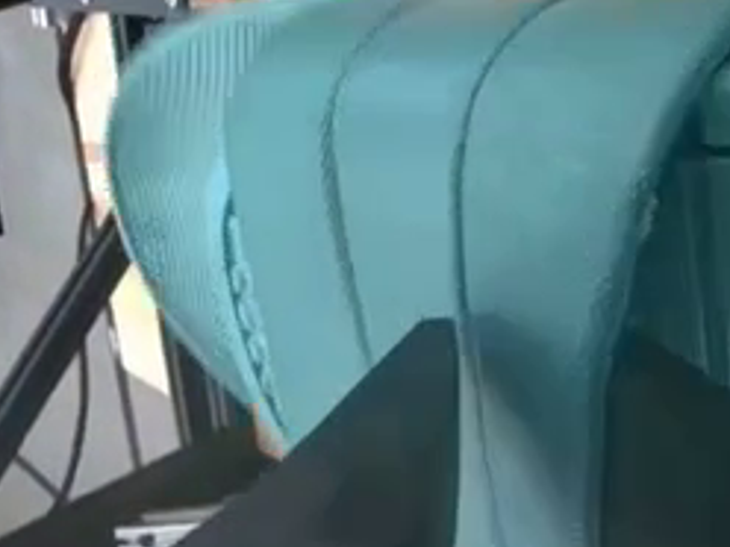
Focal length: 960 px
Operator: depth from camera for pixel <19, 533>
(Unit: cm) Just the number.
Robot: 61.2
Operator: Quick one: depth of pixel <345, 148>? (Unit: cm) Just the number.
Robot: 11.5
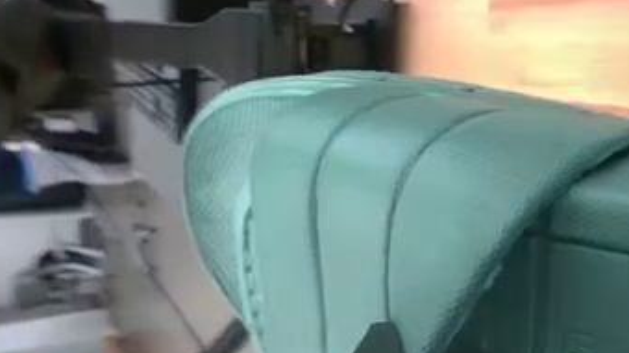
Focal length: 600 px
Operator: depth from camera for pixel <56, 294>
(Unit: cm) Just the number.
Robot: 568.7
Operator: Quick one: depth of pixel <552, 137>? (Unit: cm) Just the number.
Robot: 9.9
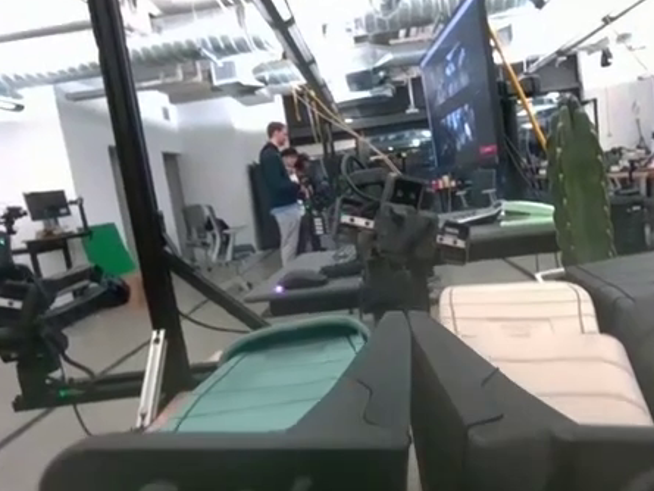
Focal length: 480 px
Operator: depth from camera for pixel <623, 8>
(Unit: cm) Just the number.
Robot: 483.3
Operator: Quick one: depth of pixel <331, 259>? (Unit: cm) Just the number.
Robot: 141.5
